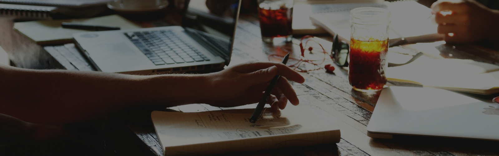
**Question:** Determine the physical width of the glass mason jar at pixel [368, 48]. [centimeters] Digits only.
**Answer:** 5.8

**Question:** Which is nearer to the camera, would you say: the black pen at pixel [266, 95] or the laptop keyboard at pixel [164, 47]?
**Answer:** black pen

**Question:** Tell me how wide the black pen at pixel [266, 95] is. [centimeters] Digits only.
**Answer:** 0.9

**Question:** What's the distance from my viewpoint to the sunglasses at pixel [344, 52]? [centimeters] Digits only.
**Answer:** 122.9

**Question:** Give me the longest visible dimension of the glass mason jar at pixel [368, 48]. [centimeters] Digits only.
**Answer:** 13.1

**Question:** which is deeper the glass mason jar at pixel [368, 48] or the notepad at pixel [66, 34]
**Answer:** notepad

